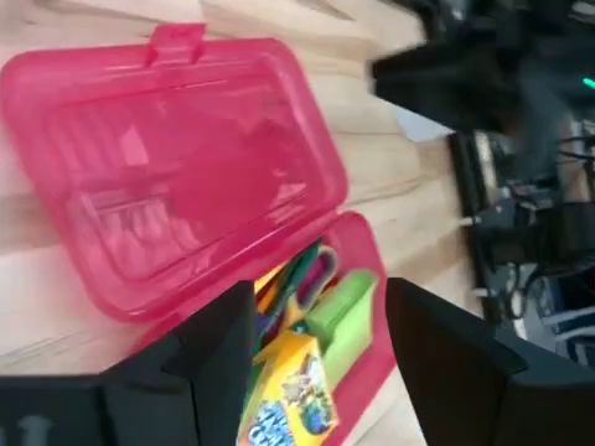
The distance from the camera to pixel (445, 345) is 75 millimetres.
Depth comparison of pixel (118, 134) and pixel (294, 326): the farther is pixel (294, 326).
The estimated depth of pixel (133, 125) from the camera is 232 millimetres.
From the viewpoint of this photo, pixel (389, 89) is 282 millimetres away.
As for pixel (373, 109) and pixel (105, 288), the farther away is pixel (373, 109).
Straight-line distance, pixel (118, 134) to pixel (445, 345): 211 millimetres.
